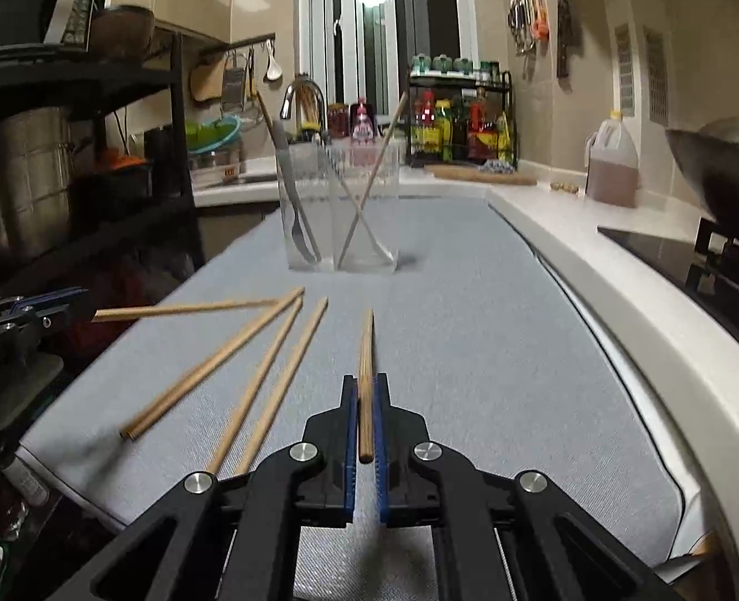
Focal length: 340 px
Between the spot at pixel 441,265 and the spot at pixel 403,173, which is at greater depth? The spot at pixel 403,173
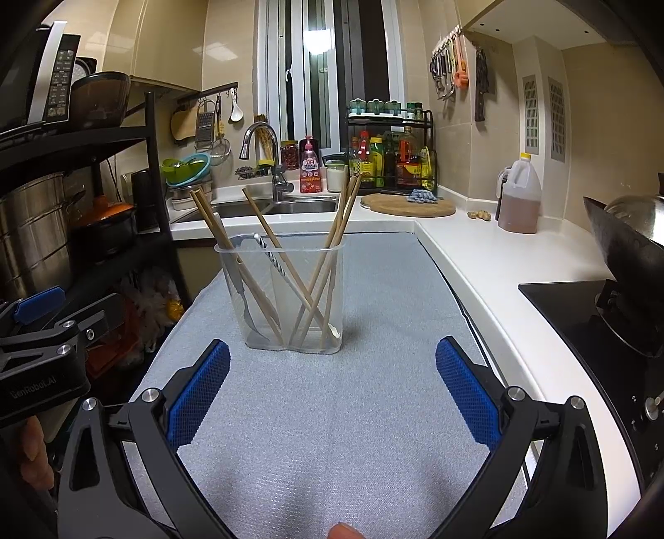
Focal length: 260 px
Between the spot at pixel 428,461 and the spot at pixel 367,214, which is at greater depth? The spot at pixel 367,214
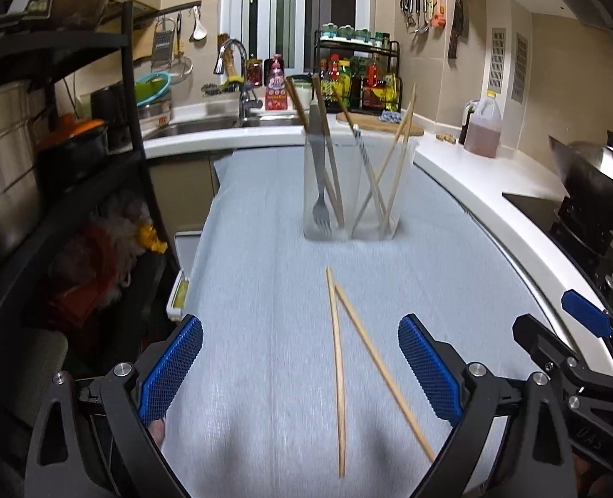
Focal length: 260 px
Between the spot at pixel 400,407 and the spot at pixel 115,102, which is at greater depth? The spot at pixel 115,102
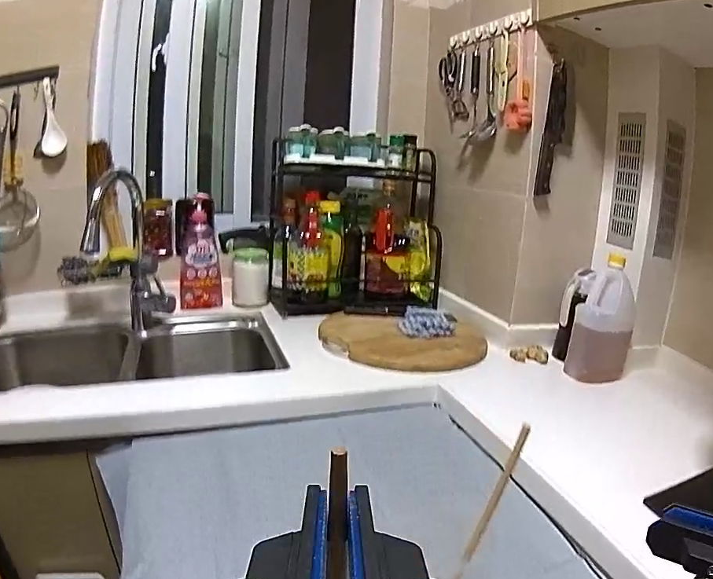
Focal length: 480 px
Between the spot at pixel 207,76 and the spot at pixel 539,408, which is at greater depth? The spot at pixel 207,76
